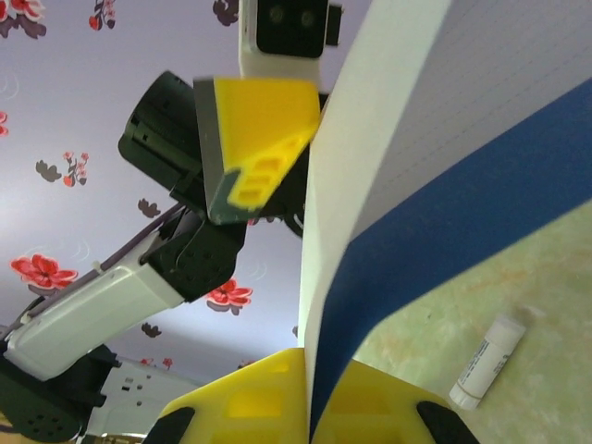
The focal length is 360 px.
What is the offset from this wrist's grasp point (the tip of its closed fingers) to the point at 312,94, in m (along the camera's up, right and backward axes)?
(0.078, 0.003, -0.024)

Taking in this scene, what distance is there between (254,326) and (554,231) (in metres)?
0.595

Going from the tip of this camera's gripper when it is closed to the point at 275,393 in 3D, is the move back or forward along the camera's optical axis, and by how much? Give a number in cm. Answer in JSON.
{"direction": "back", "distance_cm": 2.2}

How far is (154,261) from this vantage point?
287mm

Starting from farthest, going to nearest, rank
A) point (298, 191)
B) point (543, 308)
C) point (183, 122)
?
point (543, 308) > point (183, 122) > point (298, 191)

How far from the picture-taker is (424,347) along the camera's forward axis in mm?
450

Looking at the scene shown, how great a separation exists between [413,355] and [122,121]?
1.911ft

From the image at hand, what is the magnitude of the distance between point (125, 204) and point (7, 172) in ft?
0.648

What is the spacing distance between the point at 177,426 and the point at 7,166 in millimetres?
746

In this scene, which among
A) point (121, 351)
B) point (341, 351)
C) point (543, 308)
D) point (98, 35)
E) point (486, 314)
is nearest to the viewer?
point (341, 351)

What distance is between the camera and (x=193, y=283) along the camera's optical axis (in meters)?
0.292

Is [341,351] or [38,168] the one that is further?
[38,168]

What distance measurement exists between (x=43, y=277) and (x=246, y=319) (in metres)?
0.404

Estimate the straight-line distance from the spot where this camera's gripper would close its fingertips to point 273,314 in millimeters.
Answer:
704

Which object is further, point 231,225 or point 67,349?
point 67,349

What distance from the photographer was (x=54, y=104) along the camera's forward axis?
23.14 inches

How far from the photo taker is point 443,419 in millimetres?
58

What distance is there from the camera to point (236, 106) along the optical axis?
12.1cm

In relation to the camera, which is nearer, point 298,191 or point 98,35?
point 298,191

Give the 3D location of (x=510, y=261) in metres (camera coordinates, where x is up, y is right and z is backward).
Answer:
(-0.041, 0.225, -0.380)

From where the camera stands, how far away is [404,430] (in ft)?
0.187

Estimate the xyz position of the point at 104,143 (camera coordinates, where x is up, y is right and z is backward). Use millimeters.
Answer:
(136, -336, -617)

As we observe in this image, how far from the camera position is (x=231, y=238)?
278mm

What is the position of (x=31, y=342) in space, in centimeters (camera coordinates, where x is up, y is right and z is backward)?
(-10.9, -24.1, -32.2)

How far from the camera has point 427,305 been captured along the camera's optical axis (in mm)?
474

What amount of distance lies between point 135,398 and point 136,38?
1.716 feet

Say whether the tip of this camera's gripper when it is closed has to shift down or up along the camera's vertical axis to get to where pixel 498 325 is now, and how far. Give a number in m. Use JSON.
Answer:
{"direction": "down", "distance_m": 0.060}
